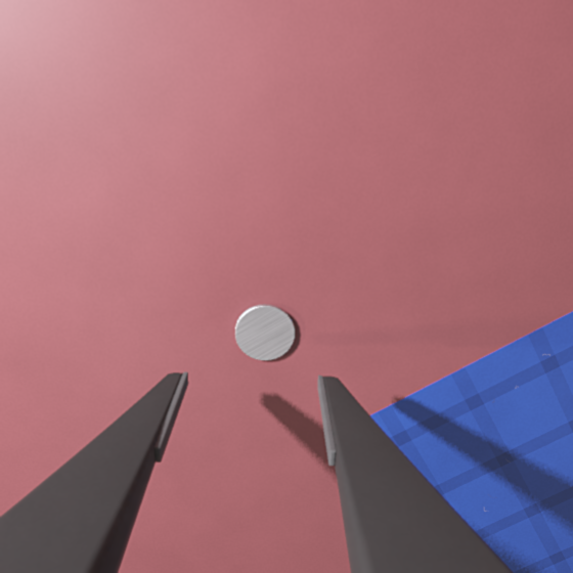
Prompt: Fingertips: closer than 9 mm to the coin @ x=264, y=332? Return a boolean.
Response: false

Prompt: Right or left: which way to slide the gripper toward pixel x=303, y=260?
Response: right

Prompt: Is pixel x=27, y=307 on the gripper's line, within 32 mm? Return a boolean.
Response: false

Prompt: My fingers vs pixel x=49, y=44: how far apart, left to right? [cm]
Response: left: 5.5 cm

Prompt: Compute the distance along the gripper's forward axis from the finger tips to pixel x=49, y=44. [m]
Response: 0.021 m

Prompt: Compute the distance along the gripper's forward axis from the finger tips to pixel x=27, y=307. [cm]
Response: 2.1 cm

